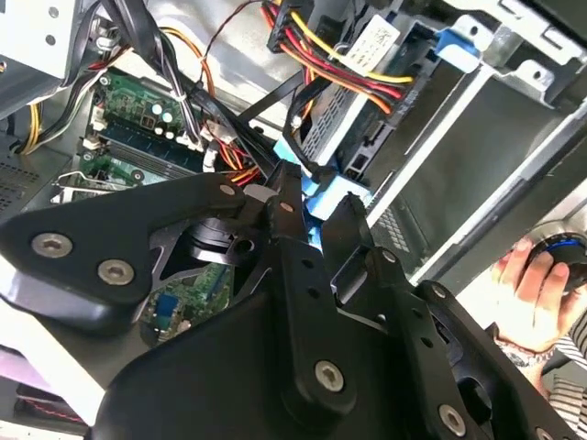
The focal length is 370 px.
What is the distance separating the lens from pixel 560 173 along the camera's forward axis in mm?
160

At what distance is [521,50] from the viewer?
149 mm

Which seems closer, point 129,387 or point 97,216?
point 129,387

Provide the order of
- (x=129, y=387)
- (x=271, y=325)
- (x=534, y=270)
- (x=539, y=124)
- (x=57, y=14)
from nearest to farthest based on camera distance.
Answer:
(x=129, y=387) → (x=271, y=325) → (x=57, y=14) → (x=539, y=124) → (x=534, y=270)

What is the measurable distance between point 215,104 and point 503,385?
0.223 metres

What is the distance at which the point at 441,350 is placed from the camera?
8.3 centimetres

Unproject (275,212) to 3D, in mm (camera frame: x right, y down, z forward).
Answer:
(-5, -2, 112)

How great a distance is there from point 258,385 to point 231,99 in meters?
0.283

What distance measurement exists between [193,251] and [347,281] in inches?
2.10

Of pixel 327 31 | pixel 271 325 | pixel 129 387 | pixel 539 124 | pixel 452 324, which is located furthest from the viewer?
pixel 327 31

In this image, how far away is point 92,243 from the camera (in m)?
0.070

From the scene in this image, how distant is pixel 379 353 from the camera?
0.269 feet

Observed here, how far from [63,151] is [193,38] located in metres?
0.156

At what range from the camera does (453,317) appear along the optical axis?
106 millimetres

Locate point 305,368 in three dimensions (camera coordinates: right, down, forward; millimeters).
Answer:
(2, 26, 62)

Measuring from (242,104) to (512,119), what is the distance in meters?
0.204

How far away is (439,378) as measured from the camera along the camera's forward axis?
0.074 m

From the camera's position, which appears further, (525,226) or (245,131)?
(245,131)

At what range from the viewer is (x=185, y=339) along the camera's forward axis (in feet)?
0.212

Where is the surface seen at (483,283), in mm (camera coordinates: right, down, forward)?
(240, 82, 452)

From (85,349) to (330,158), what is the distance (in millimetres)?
145

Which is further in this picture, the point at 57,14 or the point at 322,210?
the point at 322,210

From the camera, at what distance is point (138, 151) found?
0.284 m
